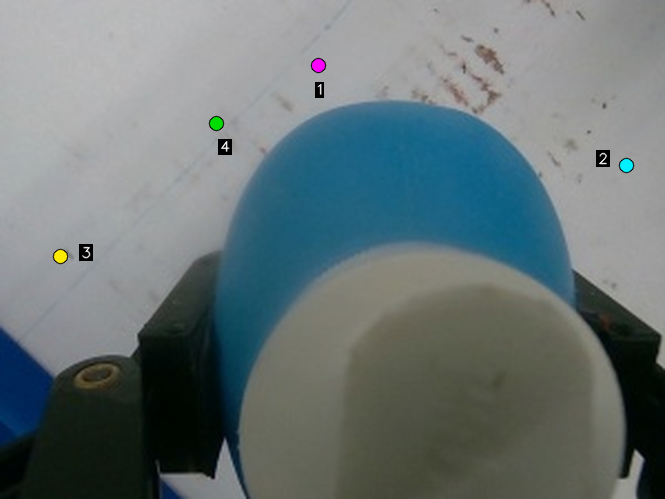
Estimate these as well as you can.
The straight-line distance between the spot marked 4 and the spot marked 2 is 0.19 meters.
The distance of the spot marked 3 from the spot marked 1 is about 0.15 meters.
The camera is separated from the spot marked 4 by 0.22 meters.
